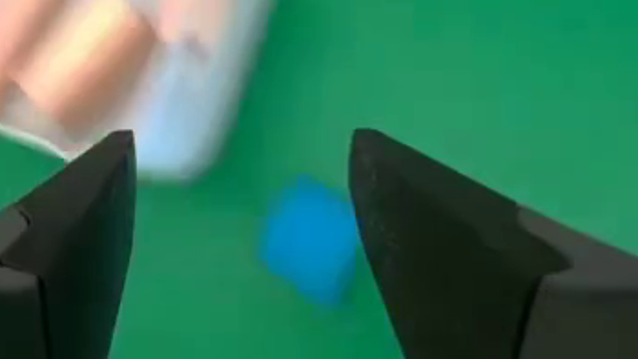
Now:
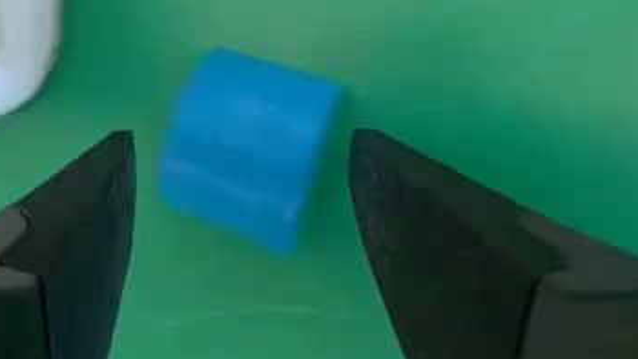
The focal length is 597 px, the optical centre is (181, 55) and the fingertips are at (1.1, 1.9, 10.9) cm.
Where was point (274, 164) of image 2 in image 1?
[326, 247]
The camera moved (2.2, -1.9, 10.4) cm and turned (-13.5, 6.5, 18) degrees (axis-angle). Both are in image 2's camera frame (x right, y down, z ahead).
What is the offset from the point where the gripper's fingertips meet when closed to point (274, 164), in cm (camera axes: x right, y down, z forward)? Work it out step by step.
Match in image 1: (326, 247)
Lens distortion: small
Without the rotation = (326, 247) rotated by (13.5, -6.5, -18) degrees = (280, 60)
Parallax in y = 60 - 164 = -104 px
Pixels from centre = 60 - 55 = 5 px
Depth = (focal length * move down - pixels from centre * move ahead) / parallax = (597 * (-1.9) - 5 * 10.4) / (-104) = (-1134.3 - 52) / (-104) = -1186.3 / (-104) = 11.4 cm
Right of the camera = (x - centre x) * depth / focal length = (274 - 181) * 11.4 / 597 = 1.8 cm
Down from the camera = (y - centre y) * depth / focal length = (164 - 55) * 11.4 / 597 = 2.1 cm
Offset = (right, down, depth) - fingertips = (1.8, 2.1, 11.4) - (1.1, 1.9, 10.9) = (0.7, 0.2, 0.5) cm
Between the fingers? yes
